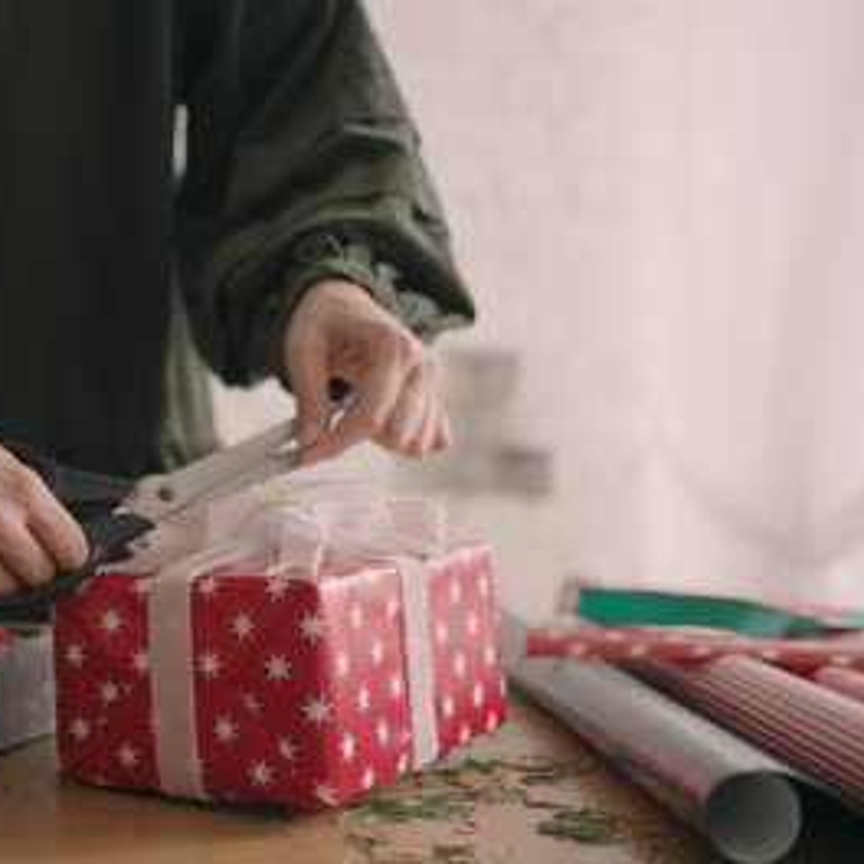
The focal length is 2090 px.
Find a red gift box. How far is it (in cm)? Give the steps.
Pixel: (279, 675)
Edges: (57, 702), (499, 652)
Size in the image = sqrt((499 - 57)**2 + (702 - 652)**2) = 445 px
Actual size ~ 18.1 cm
Distance = focal length * actual size / size in the image = 2090 * 18.1 / 445 = 85.0 cm
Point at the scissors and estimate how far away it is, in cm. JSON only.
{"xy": [119, 512], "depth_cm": 89.5}
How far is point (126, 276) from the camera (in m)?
1.172
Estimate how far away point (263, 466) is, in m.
0.941
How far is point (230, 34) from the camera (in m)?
1.162
